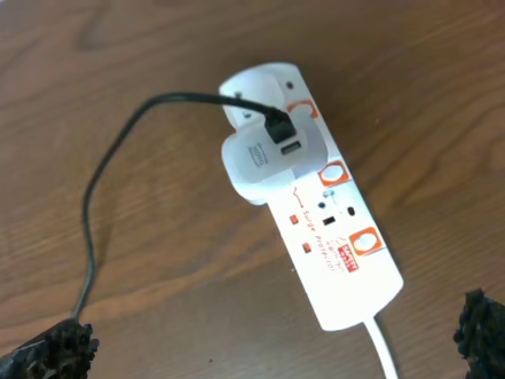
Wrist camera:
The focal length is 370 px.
how far in front of the tool tip is the white adapter near (304, 184), along the approach
18.3 centimeters
Is the white adapter near (304, 184) to your left, gripper-wise?
no
